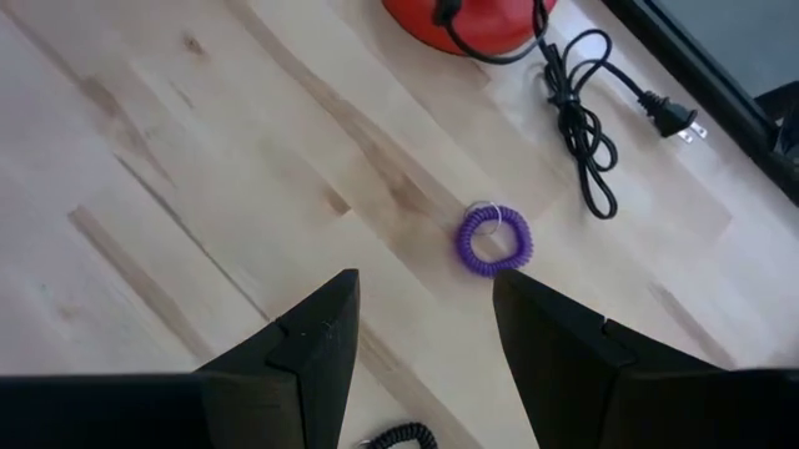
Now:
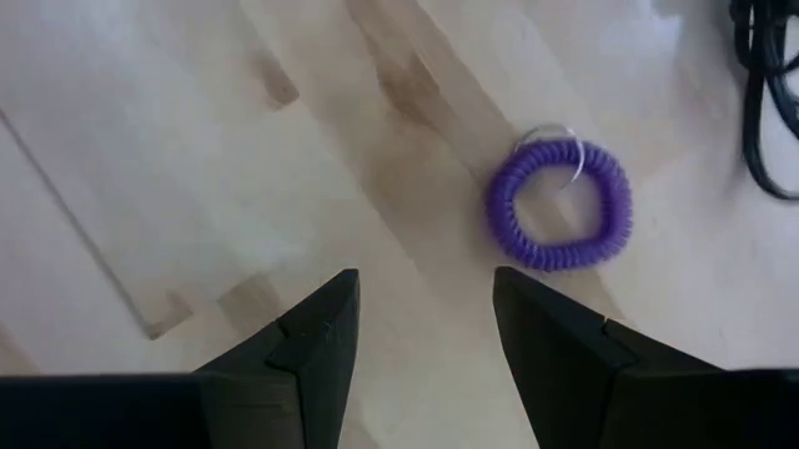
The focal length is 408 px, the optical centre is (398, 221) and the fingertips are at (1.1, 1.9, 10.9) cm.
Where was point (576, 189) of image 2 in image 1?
[501, 231]
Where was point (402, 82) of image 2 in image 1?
[401, 191]
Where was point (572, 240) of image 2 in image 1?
[504, 258]
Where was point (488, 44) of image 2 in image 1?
[441, 162]
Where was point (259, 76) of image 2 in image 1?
[327, 201]
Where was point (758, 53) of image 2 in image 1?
[577, 147]
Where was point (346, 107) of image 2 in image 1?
[374, 209]
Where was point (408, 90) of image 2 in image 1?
[405, 194]
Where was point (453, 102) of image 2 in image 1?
[430, 196]
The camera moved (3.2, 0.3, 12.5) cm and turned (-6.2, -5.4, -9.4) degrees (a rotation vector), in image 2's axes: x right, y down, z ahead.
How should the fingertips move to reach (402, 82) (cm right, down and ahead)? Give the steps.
Same point in image 1: (401, 191)
Lens distortion: small
With the camera's turn undone = (401, 191) rotated by (6.2, 5.4, 9.4) degrees = (448, 150)
Shift in y = 150 - 82 = 68 px
Pixels from centre = 150 - 221 = -71 px
Depth = (focal length * move down - pixels from centre * move ahead) / shift = (408 * 0.3 - (-71) * 12.5) / 68 = (122.4 - (-887.5)) / 68 = 1009.9 / 68 = 14.9 cm
Right of the camera = (x - centre x) * depth / focal length = (402 - 398) * 14.9 / 408 = 0.1 cm
Down from the camera = (y - centre y) * depth / focal length = (82 - 221) * 14.9 / 408 = -5.1 cm
From the fingertips = (right, down, depth) - fingertips = (0.1, -5.1, 14.9) - (1.1, 1.9, 10.9) = (-1.0, -7.0, 4.0) cm
Is that point where the fingertips would close? no
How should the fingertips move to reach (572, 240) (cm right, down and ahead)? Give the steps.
Same point in image 1: (504, 258)
Lens distortion: small
With the camera's turn undone = (504, 258) rotated by (6.2, 5.4, 9.4) degrees = (541, 235)
Shift in x = 541 - 572 = -31 px
Pixels from centre = 541 - 398 = 143 px
Depth = (focal length * move right - pixels from centre * move ahead) / shift = (408 * 3.2 - 143 * 12.5) / (-31) = (1305.6 - 1787.5) / (-31) = -481.9 / (-31) = 15.5 cm
Right of the camera = (x - centre x) * depth / focal length = (572 - 398) * 15.5 / 408 = 6.6 cm
Down from the camera = (y - centre y) * depth / focal length = (240 - 221) * 15.5 / 408 = 0.7 cm
From the fingertips = (right, down, depth) - fingertips = (6.6, 0.7, 15.5) - (1.1, 1.9, 10.9) = (5.5, -1.2, 4.6) cm
Is that point where the fingertips would close? no
